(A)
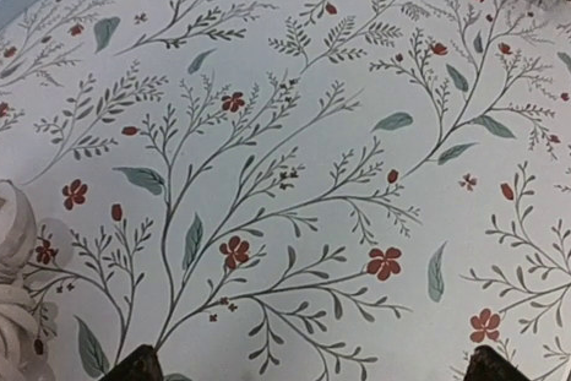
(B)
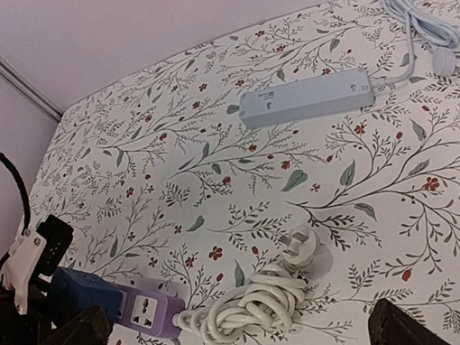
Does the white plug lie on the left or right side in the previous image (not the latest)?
left
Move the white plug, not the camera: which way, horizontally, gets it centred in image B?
left
